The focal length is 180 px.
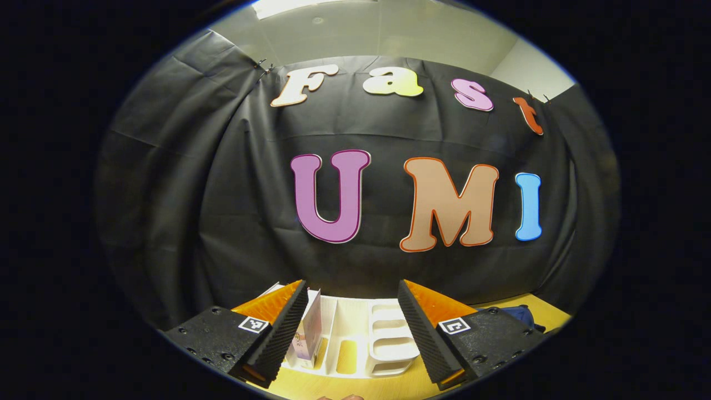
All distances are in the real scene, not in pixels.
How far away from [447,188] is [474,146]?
0.615 ft

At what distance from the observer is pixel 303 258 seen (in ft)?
1.781

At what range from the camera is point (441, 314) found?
7.8 cm

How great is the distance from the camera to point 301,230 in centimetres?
53.3

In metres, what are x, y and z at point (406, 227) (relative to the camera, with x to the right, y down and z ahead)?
(0.141, 0.080, 0.481)

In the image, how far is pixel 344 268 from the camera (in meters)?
0.523

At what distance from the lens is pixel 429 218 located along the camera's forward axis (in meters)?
0.467

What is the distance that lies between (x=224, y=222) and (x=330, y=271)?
424 millimetres

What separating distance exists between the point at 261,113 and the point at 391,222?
68.2 cm

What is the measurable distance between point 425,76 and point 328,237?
0.740 m

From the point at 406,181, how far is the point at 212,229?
0.679 meters

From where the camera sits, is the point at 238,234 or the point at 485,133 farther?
the point at 238,234

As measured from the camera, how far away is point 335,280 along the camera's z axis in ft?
1.755

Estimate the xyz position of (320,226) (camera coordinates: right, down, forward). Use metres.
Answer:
(-0.110, 0.083, 0.519)

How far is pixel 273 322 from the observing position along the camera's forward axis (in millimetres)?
69

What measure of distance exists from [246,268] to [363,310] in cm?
44.5

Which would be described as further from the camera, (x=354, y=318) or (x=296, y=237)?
(x=296, y=237)

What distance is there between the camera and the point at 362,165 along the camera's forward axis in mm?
463

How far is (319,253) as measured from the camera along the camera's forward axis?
0.529 metres

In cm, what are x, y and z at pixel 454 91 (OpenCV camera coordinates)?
(35.6, -46.2, 45.3)

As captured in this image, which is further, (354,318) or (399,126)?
(399,126)
